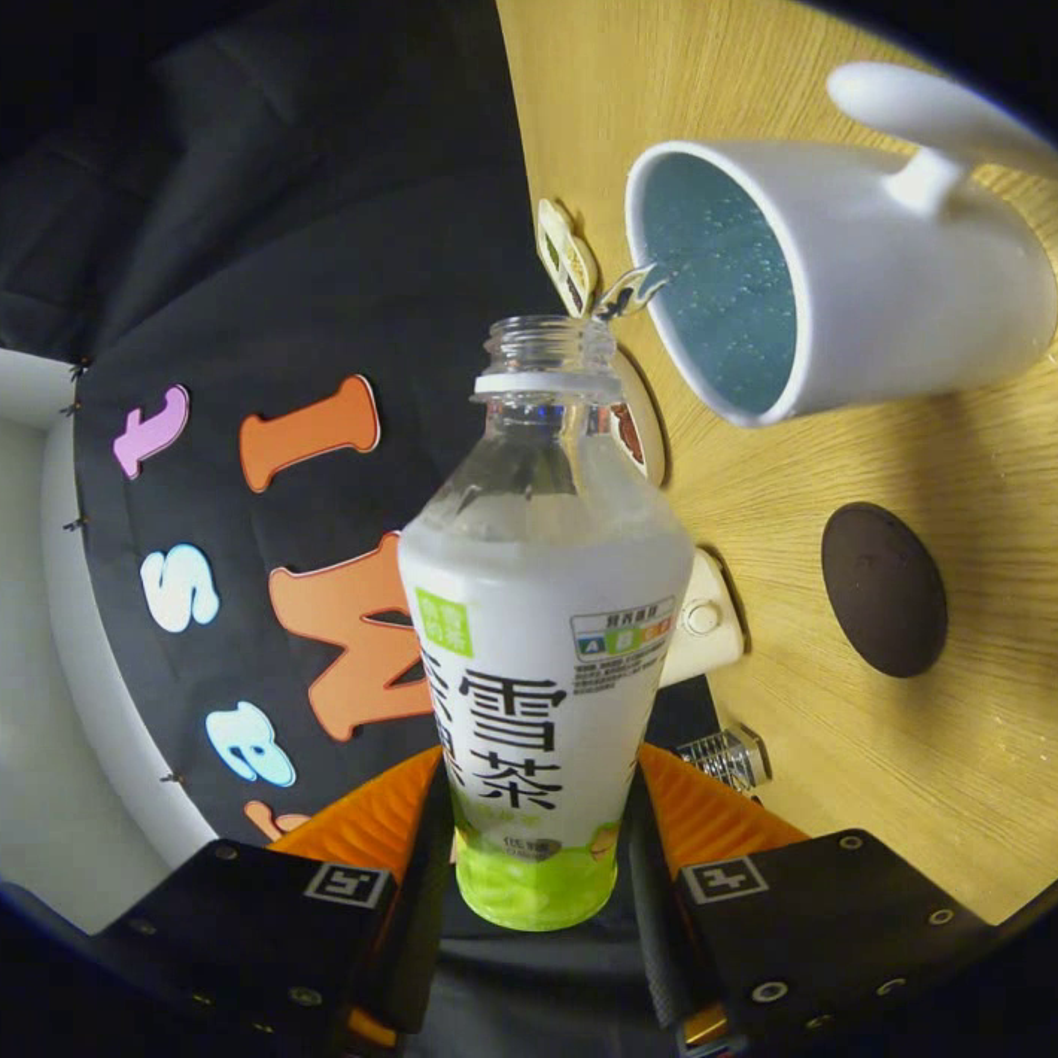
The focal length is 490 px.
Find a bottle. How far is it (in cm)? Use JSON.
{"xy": [540, 613], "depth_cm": 7.6}
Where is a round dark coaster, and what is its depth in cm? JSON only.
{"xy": [884, 589], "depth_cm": 18.8}
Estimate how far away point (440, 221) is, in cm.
73.9
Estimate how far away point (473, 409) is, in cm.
72.6
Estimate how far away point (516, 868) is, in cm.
10.7
